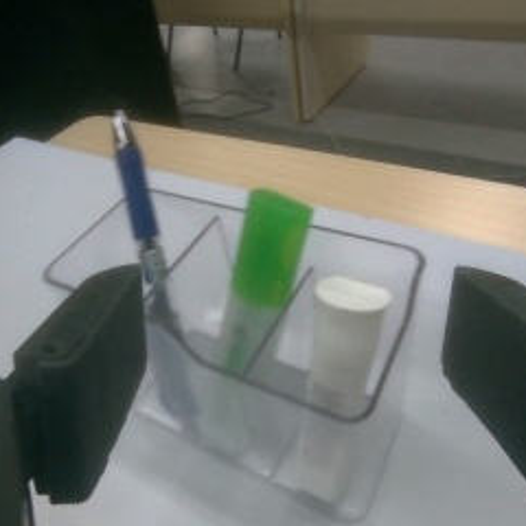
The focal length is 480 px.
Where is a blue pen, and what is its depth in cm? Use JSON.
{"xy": [163, 327], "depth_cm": 15.8}
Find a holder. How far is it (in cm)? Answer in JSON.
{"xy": [246, 413], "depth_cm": 16.9}
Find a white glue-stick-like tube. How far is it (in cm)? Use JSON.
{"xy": [353, 301], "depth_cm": 16.7}
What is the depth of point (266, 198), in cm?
16.4
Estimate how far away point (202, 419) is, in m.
0.199
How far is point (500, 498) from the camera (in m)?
0.193
